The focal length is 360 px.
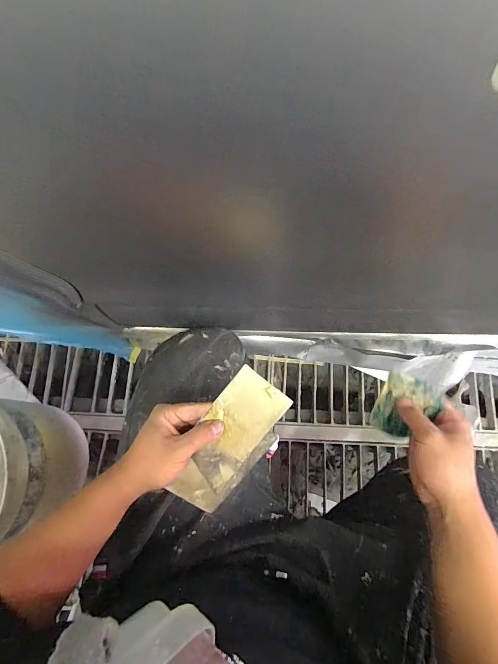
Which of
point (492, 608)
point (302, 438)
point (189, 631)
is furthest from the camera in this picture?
point (302, 438)

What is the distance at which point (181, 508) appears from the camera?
0.455 metres

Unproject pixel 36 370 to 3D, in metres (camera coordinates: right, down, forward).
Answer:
(-0.527, 0.095, 0.891)

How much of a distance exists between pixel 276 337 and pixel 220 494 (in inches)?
11.96

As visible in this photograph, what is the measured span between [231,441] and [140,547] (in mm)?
173

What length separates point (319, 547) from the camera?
480 millimetres

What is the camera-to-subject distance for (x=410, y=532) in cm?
47.1

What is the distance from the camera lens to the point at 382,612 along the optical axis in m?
0.440

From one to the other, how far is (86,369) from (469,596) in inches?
37.66

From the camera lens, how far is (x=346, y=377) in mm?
888

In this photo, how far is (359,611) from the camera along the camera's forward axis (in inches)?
17.43

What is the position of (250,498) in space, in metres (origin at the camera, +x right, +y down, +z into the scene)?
(0.002, 0.233, 0.502)

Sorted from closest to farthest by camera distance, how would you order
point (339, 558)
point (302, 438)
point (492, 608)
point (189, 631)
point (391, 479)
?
point (189, 631) → point (492, 608) → point (339, 558) → point (391, 479) → point (302, 438)

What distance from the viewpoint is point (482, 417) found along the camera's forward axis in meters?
0.873

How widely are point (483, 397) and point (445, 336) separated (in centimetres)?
36.5

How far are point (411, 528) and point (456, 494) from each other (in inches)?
5.08

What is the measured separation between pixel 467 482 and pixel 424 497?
0.163 feet

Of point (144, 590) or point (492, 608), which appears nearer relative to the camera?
point (492, 608)

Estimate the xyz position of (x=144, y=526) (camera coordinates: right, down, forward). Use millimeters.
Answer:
(-131, 244, 450)

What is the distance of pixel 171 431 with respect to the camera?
41.7cm

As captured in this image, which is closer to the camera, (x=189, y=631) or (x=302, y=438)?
(x=189, y=631)

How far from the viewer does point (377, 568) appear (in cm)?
46.5

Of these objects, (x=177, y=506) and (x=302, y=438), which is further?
(x=302, y=438)
